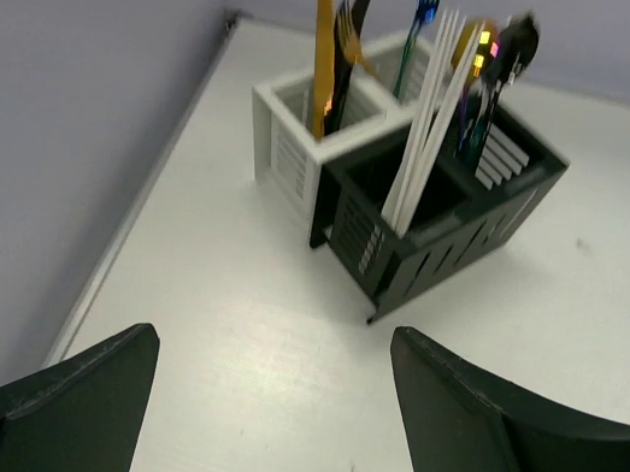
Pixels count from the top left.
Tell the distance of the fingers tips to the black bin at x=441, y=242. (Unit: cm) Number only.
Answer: 25.2
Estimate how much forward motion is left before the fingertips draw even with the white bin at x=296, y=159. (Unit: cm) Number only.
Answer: 26.9
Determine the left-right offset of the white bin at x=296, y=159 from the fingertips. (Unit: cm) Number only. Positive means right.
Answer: 0.9
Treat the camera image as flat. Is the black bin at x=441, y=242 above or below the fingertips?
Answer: above
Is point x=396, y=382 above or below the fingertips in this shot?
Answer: below
